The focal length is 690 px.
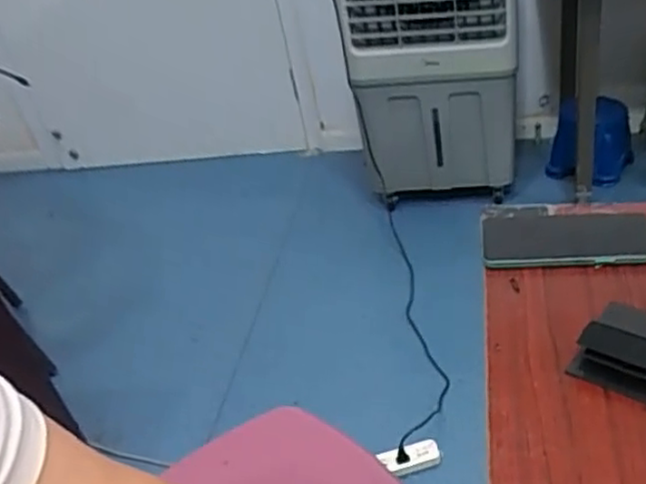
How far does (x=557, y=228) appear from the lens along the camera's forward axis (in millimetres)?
655

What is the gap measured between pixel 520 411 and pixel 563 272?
19.0 cm

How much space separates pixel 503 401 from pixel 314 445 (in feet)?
1.14

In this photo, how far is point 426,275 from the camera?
5.670 feet

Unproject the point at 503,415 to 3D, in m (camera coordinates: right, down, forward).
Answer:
(0.126, 0.123, 0.465)

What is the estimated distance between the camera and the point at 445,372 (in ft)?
4.98

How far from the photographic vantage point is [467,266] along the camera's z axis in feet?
5.16

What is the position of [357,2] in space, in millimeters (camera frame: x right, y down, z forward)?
(111, -651, 2054)

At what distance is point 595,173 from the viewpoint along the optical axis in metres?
2.10

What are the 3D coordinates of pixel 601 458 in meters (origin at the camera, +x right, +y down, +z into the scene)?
(0.183, 0.143, 0.418)

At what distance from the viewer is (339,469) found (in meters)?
0.74

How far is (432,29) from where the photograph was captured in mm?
1946

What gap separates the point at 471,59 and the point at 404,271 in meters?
0.60

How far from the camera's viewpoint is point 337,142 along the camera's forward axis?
9.029 ft

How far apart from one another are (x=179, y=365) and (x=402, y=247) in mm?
736

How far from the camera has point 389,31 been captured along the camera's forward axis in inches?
80.25
